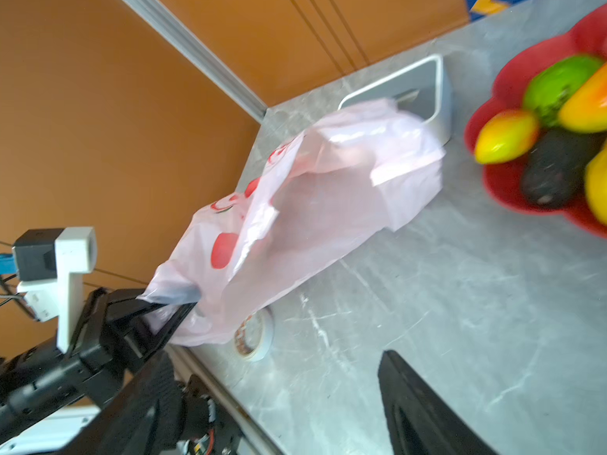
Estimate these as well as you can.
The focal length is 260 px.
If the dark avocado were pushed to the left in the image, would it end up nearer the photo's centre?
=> Yes
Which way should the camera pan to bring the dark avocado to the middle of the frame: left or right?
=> Right
